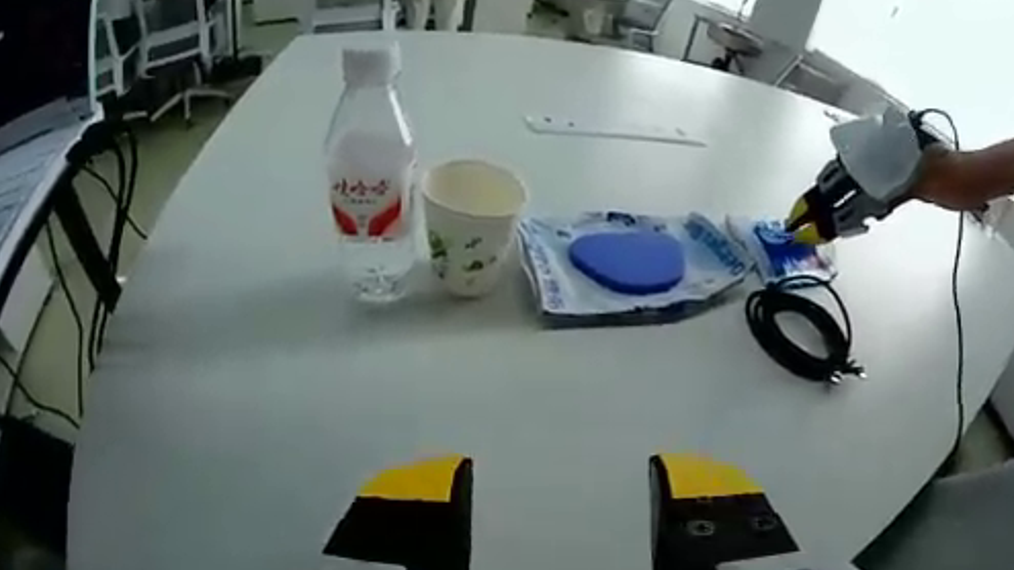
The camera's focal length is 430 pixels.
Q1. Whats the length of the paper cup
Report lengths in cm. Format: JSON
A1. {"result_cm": 9.8}

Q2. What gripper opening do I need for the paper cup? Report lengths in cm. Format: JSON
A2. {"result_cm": 5.6}

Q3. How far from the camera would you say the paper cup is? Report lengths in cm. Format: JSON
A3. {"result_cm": 31.0}

